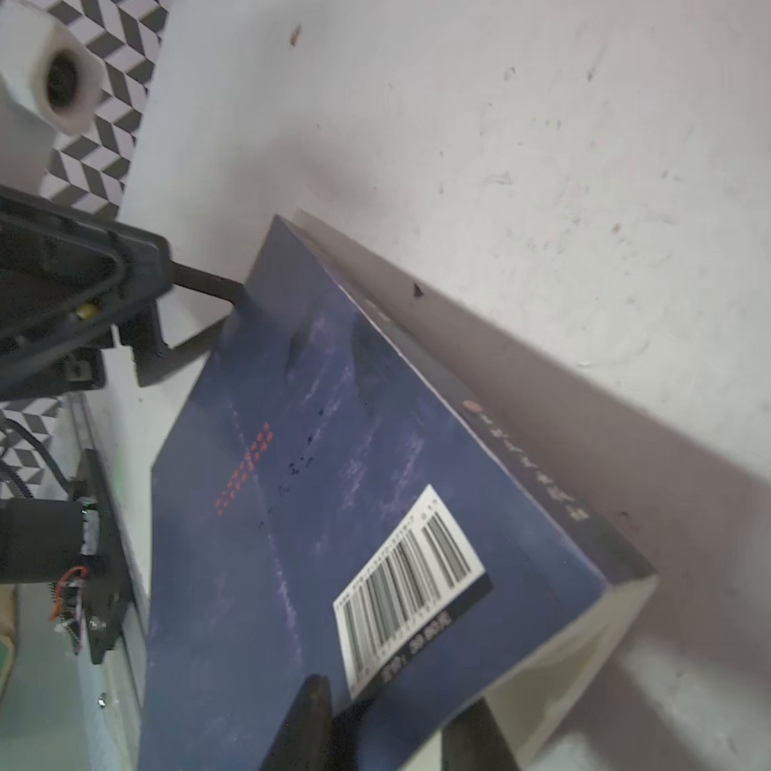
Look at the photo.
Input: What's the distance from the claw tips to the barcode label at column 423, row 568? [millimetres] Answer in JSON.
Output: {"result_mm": 31}
